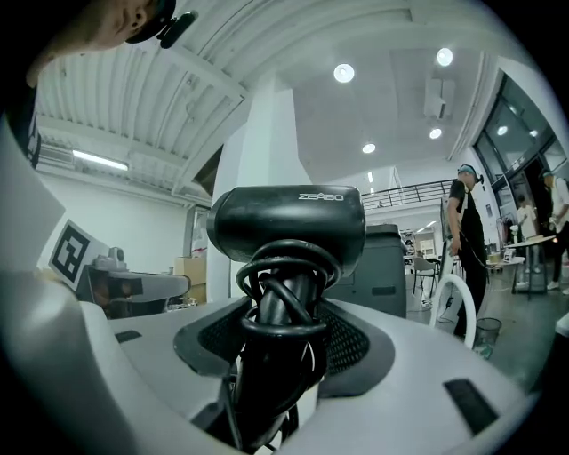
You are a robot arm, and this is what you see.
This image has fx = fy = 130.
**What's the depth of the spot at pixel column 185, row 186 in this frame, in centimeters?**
The camera is 234.5 cm from the spot at pixel column 185, row 186.

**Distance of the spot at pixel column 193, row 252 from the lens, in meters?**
Roughly 1.508 m.

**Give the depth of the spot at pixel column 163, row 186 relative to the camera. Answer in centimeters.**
Maybe 250.3 cm.

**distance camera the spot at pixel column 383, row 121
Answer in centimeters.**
Looks like 326.3 cm.

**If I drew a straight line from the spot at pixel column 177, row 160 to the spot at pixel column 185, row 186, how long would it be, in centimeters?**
Approximately 65.7 cm.

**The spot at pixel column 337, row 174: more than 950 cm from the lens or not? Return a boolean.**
False

